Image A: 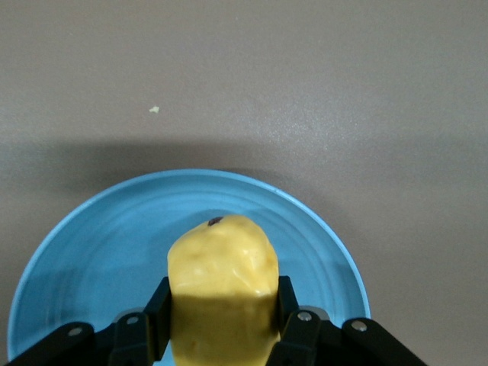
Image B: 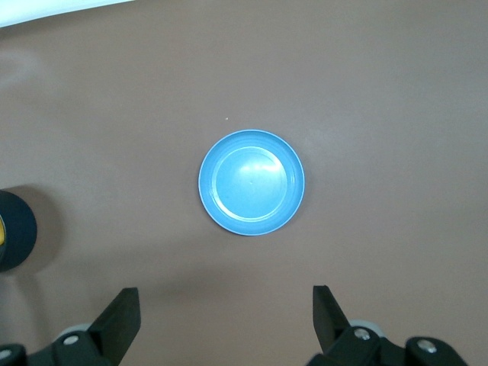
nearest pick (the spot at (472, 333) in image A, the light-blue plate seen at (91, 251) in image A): the light-blue plate seen at (91, 251) in image A
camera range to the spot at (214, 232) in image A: 0.14 metres
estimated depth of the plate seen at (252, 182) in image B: 0.56 metres
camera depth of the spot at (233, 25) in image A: 0.17 metres
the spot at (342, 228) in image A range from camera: 0.19 metres
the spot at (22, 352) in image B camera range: 0.10 metres
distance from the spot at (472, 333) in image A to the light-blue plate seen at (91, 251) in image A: 0.25 metres
